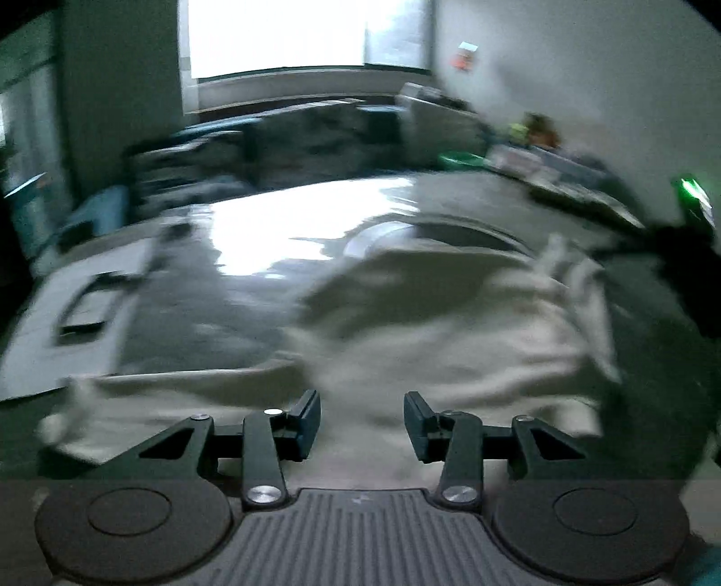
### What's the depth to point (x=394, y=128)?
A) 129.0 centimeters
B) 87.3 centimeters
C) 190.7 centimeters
C)

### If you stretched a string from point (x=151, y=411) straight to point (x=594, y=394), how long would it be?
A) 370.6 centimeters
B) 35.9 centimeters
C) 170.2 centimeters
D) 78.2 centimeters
B)

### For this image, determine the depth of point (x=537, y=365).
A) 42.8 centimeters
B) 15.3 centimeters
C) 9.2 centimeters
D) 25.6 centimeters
D)

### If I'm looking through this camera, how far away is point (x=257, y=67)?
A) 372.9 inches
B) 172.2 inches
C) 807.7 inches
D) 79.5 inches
D)

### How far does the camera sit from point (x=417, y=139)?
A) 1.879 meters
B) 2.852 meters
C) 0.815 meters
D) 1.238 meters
A)

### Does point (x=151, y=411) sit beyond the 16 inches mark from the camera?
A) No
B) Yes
A)

